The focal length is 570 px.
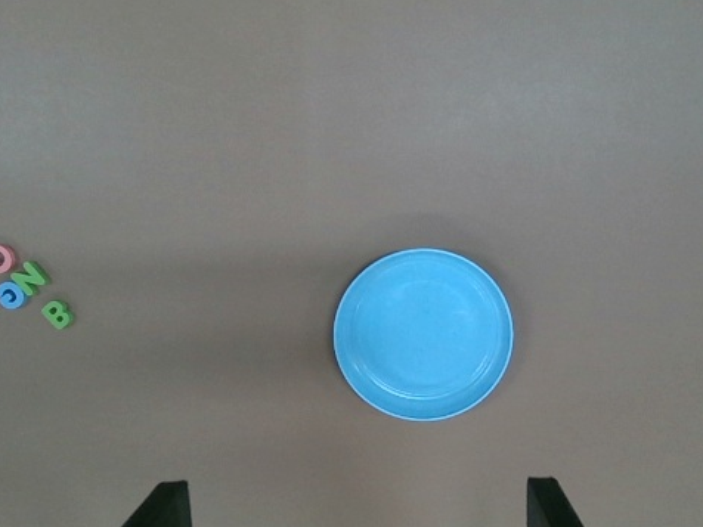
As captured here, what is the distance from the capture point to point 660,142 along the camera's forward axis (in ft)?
1.927

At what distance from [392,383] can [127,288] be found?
323mm

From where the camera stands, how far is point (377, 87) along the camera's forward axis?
2.003 feet

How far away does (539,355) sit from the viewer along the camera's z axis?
63.9cm

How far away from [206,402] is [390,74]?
1.414ft

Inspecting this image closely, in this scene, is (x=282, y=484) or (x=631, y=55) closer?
(x=631, y=55)

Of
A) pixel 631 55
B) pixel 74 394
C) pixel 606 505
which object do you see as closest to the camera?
pixel 631 55

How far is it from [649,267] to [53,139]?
67.3cm

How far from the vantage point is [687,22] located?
56.6 cm

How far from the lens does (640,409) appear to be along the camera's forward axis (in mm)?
637

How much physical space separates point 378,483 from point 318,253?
290 millimetres

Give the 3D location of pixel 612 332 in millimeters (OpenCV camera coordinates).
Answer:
(297, 79, 626)

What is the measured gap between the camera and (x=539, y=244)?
61.9cm

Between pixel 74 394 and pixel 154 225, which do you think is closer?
pixel 154 225

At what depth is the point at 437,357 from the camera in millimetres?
646

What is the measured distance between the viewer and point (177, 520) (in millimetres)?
141

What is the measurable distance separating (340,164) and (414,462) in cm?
36.1

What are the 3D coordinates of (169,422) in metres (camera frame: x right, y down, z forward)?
(-0.218, 0.192, 0.699)

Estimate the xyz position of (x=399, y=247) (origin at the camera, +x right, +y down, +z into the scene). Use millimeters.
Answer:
(54, -18, 635)

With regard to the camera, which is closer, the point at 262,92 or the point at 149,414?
the point at 262,92

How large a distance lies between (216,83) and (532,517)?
58.5cm

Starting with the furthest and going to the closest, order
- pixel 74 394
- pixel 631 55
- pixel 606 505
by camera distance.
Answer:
pixel 74 394 > pixel 606 505 > pixel 631 55

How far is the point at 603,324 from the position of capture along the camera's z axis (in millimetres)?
626
